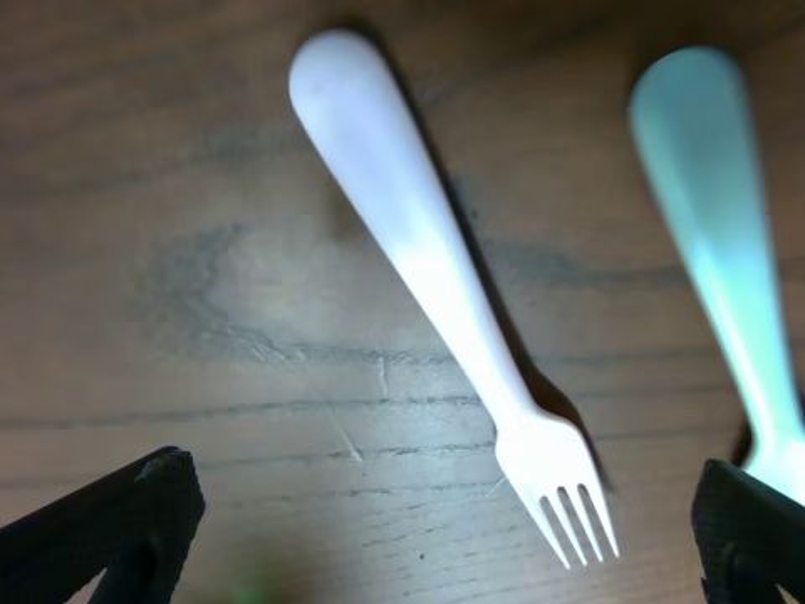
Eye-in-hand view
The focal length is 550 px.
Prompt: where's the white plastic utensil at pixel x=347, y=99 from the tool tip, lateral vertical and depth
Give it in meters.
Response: left: 0.019; up: 0.062; forward: 0.051

